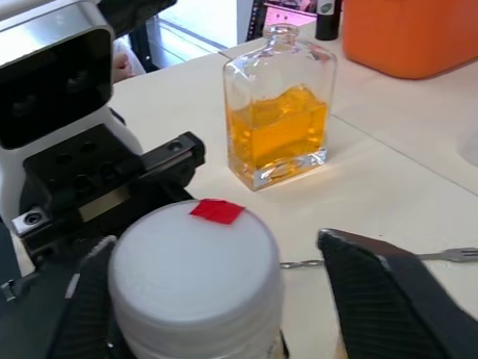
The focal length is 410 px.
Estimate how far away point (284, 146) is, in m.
0.400
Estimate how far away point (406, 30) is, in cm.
50.4
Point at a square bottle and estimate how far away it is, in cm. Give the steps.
Location: (280, 110)
Edge pixels: (276, 25), (286, 180)
Span in pixels = √((286 − 276)² + (180 − 25)²) = 155 px
Real span ≈ 14.7 cm
Distance from the camera = focal length × real span / span in pixels = 410 × 14.7 / 155 = 38.9 cm
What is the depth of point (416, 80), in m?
0.554
